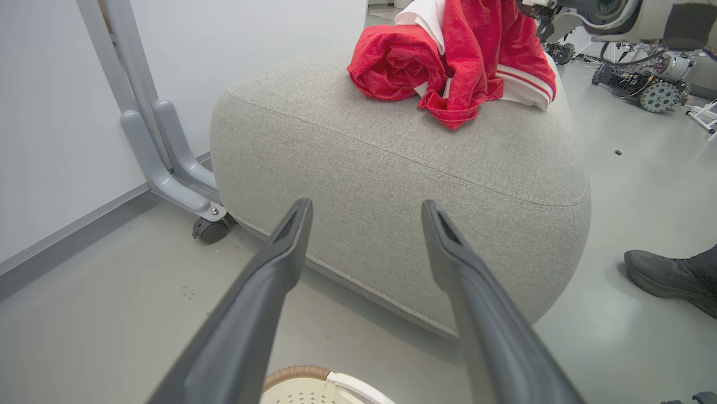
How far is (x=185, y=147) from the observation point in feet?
2.163

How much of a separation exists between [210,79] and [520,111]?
69.2 centimetres

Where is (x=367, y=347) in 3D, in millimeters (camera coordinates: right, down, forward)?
(16, 242, 494)

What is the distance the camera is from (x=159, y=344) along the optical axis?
45.4 centimetres

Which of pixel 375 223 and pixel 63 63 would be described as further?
pixel 63 63

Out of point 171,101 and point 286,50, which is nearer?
point 171,101

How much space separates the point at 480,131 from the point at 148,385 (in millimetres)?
609

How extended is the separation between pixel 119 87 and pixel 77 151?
14.5 centimetres

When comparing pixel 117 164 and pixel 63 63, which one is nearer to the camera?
pixel 63 63

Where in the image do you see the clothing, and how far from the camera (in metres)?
[448,62], 0.329 metres

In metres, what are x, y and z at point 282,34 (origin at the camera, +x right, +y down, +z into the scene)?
(-0.235, -0.546, 0.818)

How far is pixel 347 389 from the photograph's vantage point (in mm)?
319

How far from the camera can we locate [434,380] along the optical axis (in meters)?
0.464

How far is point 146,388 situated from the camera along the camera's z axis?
1.324ft

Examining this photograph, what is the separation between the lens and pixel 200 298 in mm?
525

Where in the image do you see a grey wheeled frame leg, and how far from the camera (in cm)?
[163, 163], 63.5 cm

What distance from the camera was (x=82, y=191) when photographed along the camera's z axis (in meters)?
0.511

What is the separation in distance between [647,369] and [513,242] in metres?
0.512

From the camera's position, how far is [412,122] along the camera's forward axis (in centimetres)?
34.5
